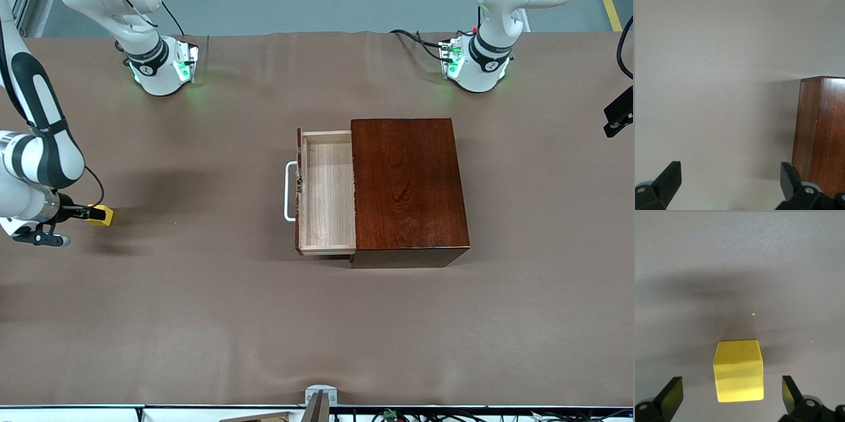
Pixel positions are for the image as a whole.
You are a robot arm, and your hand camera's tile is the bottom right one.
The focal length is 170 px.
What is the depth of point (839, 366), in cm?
22.8
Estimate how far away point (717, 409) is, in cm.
24.5
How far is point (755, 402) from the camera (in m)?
0.243
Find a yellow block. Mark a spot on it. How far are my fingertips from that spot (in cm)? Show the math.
Where the fingertips would meet: pixel (732, 379), depth ≈ 16.4 cm
Yellow block: pixel (738, 371), depth ≈ 17.0 cm
Ahead = object depth - fingertip depth = 17.0 - 16.4 = 0.6 cm
Right of the fingertips ≈ 0.6 cm
Down from the fingertips ≈ -0.6 cm
Distance = √(ahead² + right² + down²) = √(0.6² + 0.6² + (-0.6)²) = 1.0 cm
